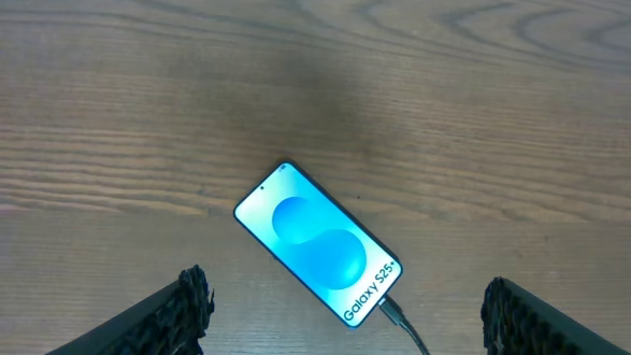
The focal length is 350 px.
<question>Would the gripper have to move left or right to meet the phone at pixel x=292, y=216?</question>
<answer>left</answer>
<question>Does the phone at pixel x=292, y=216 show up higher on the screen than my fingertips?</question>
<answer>yes</answer>
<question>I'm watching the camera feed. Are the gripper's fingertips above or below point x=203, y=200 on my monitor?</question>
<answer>below</answer>
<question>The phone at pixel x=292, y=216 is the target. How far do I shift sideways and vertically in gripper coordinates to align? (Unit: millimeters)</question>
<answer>50 left, 109 down</answer>
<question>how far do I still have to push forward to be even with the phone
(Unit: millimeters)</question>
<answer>208</answer>
